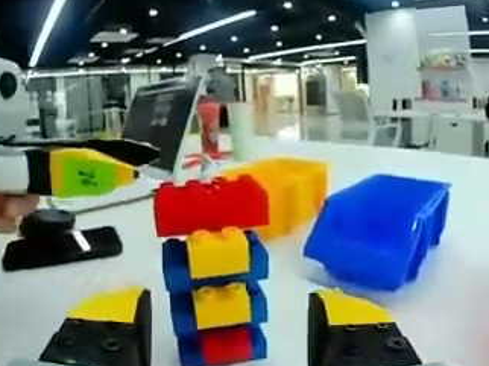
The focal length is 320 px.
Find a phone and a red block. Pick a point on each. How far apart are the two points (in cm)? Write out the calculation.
Phone: pixel (72, 246), depth: about 37.0 cm
Red block: pixel (219, 204), depth: about 17.1 cm
Gap in the image plane: about 22.7 cm
Depth gap = 37.0 - 17.1 = 19.9 cm
Distance = sqrt(gap in the image plane^2 + depth gap^2) = sqrt(22.7^2 + 19.9^2) = 30.2 cm
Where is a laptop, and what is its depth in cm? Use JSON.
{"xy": [163, 108], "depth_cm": 76.9}
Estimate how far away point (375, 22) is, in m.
4.64
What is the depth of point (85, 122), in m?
5.11
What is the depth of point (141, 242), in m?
0.42
